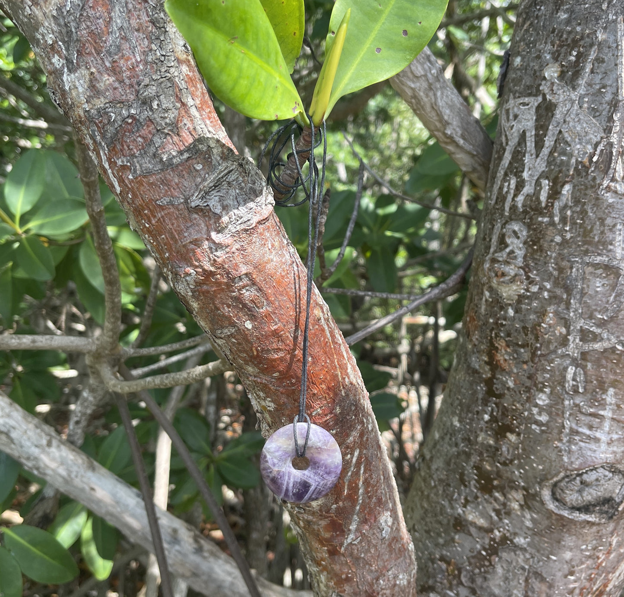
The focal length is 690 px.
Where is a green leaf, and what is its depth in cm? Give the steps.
Position in the image: (25, 183)
Endpoints: (15, 222), (36, 149)
Span in the image = sqrt((36 - 15)^2 + (222 - 149)^2) = 76 px
True span: about 6.7 cm
Depth = focal length * true span / span in the image = 690 * 6.7 / 76 = 60.8 cm
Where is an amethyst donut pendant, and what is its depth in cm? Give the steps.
Position in the image: (292, 474)
Endpoints: (260, 472), (341, 456)
Span in the image = sqrt((341 - 260)^2 + (472 - 456)^2) = 83 px
True span: about 4.2 cm
Depth = focal length * true span / span in the image = 690 * 4.2 / 83 = 34.9 cm
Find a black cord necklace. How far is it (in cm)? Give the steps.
Position in the image: (284, 445)
Endpoints: (300, 127), (303, 501)
Span in the image = sqrt((303 - 300)^2 + (501 - 127)^2) = 374 px
True span: about 19.1 cm
Depth = focal length * true span / span in the image = 690 * 19.1 / 374 = 35.2 cm
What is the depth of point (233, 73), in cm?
31.3
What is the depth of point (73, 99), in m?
0.310
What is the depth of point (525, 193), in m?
0.433
